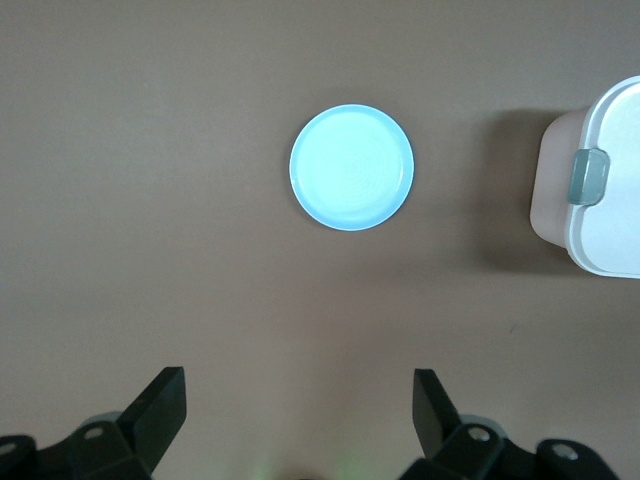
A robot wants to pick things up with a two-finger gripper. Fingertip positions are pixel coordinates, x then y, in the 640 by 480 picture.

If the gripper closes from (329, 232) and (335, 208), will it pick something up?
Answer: Yes

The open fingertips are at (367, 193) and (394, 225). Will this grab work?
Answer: Yes

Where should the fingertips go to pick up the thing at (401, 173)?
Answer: [[370, 190], [394, 224]]

